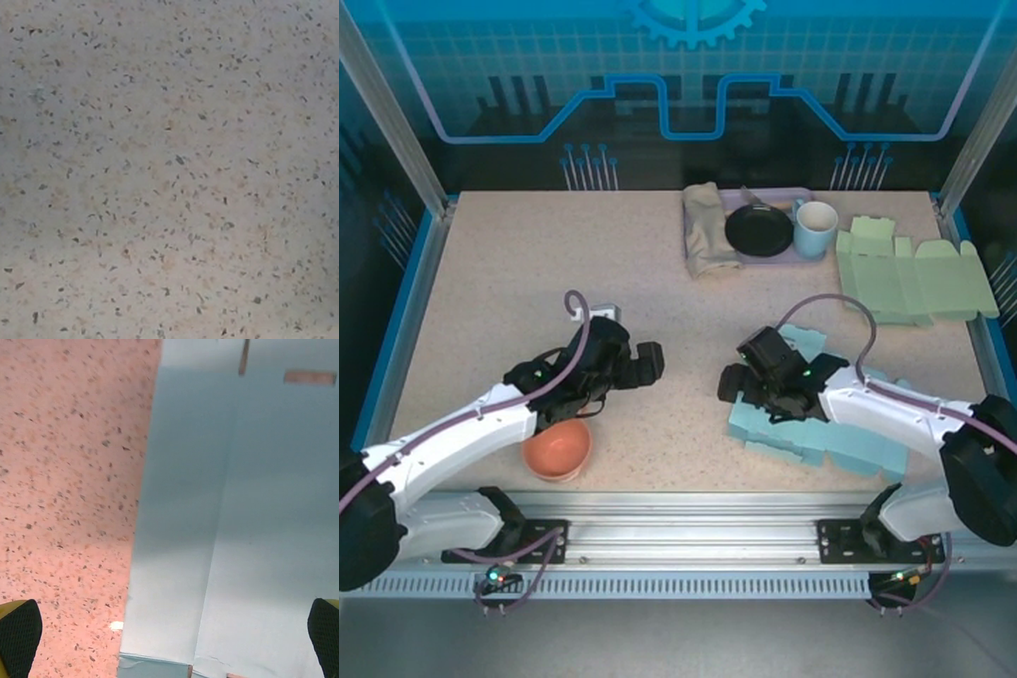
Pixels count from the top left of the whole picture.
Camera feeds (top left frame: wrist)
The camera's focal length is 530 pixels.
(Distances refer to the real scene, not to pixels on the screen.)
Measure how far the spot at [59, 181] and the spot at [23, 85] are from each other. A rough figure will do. About 5 centimetres
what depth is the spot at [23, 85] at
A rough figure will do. About 23 centimetres
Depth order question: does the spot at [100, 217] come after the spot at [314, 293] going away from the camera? No
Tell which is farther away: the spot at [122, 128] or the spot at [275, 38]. The spot at [275, 38]
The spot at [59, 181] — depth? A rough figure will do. About 23 centimetres
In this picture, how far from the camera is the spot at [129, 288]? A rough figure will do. About 23 centimetres
